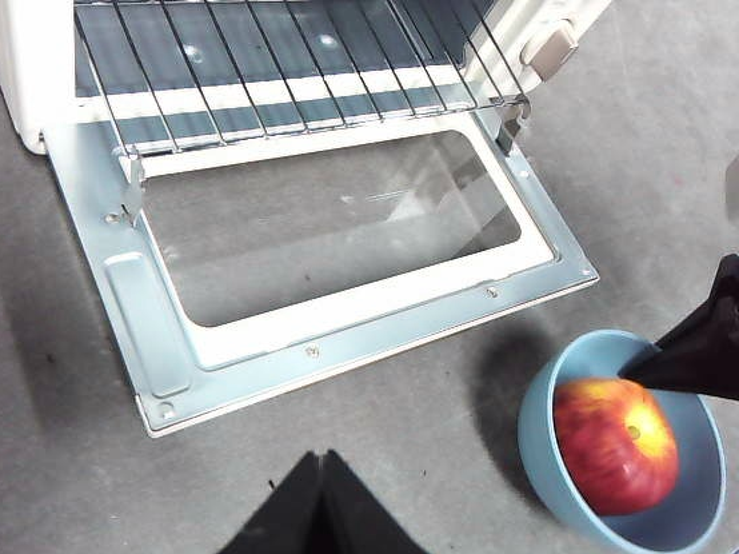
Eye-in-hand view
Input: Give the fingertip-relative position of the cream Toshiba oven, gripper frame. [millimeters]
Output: left by 13 mm, then up by 9 mm, then forward by 292 mm
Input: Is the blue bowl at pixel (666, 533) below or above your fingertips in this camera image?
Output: below
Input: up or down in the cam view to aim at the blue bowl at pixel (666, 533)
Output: down
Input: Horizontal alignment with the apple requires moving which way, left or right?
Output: right
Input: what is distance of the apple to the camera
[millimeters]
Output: 314 mm
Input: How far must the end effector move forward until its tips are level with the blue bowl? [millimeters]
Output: 150 mm
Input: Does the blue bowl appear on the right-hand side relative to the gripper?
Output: yes
